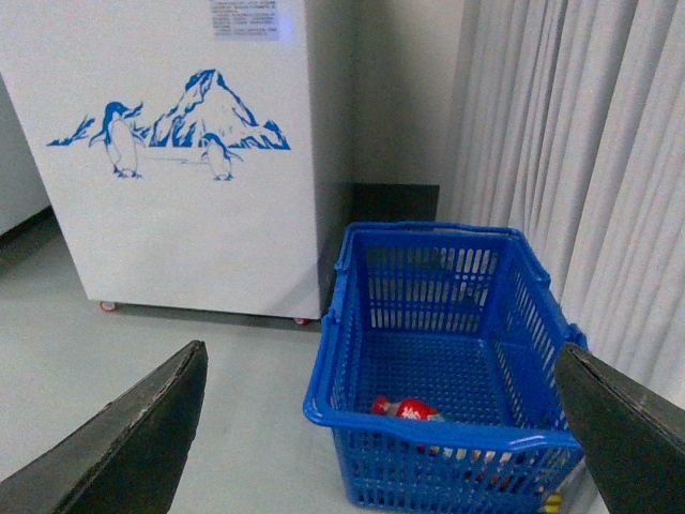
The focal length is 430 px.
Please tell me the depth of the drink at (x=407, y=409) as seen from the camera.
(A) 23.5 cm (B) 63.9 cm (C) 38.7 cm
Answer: B
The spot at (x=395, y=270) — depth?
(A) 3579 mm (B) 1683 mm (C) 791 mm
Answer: C
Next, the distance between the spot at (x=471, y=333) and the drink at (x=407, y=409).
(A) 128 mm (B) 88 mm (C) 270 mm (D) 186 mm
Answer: C
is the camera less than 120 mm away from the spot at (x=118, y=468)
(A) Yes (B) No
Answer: A
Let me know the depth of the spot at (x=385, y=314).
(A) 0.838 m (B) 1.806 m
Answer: A
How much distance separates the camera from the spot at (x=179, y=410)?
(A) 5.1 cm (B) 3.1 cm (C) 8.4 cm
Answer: C
